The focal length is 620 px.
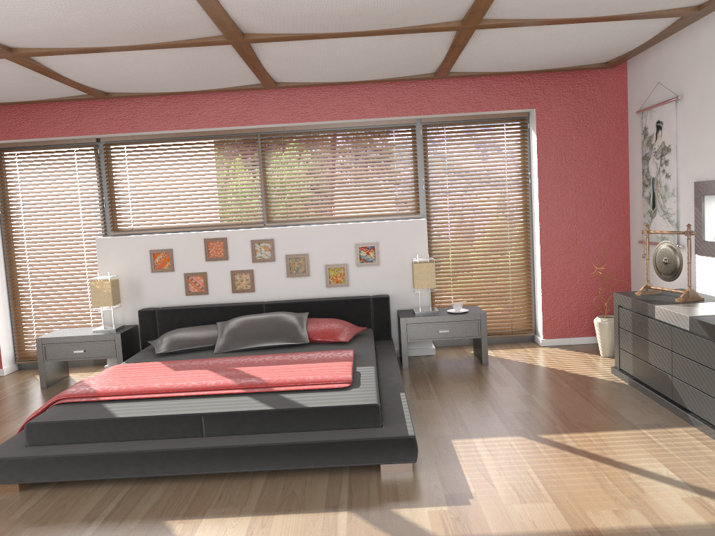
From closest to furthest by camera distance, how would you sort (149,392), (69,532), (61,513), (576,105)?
(69,532) → (61,513) → (149,392) → (576,105)

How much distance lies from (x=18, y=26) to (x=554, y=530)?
3.43m

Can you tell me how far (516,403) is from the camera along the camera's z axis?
4015 mm

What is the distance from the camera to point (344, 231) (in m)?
5.40

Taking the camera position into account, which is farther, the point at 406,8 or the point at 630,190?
the point at 630,190

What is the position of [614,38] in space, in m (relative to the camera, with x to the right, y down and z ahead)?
(1.71, -1.52, 4.12)

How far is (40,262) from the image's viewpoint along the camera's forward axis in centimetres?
571

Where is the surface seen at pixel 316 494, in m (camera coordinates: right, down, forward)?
(-0.19, 1.05, 2.88)

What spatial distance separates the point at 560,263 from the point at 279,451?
11.2ft

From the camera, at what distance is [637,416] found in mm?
3661

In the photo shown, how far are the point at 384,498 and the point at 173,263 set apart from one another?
333 centimetres

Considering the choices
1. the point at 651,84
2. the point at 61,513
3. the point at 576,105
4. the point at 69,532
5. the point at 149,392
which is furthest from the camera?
the point at 576,105

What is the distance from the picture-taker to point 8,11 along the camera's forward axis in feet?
9.54

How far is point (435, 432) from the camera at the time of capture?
141 inches

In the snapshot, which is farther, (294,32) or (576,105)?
(576,105)

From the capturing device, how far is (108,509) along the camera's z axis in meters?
2.85

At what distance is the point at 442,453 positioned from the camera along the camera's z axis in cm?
328

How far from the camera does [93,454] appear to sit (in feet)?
10.0

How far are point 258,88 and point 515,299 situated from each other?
2947 millimetres

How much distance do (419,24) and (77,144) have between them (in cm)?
355

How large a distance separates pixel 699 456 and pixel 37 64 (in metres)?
4.48

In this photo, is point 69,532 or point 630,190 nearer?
point 69,532

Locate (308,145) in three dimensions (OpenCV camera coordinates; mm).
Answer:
(-439, -1108, 5598)
